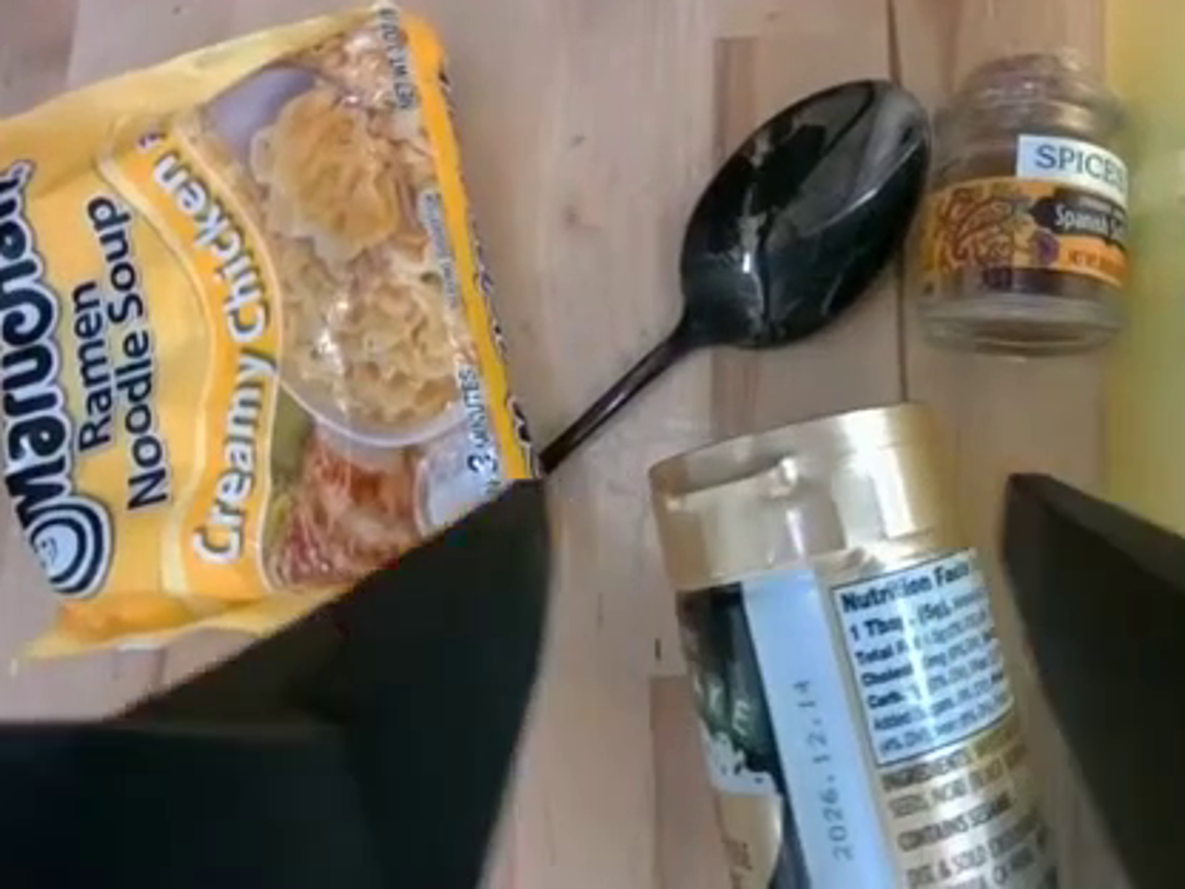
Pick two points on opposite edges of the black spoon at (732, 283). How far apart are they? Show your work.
Actual span: about 3.5 cm
Edges: (681, 243), (799, 337)
Span in pixels = sqrt((799 - 681)^2 + (337 - 243)^2) = 151 px
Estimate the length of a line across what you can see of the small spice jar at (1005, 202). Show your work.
Actual span: about 3.9 cm
Edges: (925, 200), (1127, 207)
Span in pixels = sqrt((1127 - 925)^2 + (207 - 200)^2) = 202 px
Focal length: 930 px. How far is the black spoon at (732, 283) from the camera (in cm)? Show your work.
Depth = focal length * actual span / span in pixels = 930 * 3.5 / 151 = 21.6 cm
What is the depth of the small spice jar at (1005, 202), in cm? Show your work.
Depth = focal length * actual span / span in pixels = 930 * 3.9 / 202 = 18.0 cm
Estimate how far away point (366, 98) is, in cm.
20.1
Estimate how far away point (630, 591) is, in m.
0.21
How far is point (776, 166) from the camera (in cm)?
20.4
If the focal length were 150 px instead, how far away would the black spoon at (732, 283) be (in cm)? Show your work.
Depth = focal length * actual span / span in pixels = 150 * 3.5 / 151 = 3.5 cm
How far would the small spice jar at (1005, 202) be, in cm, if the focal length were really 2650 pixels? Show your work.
Depth = focal length * actual span / span in pixels = 2650 * 3.9 / 202 = 51.2 cm
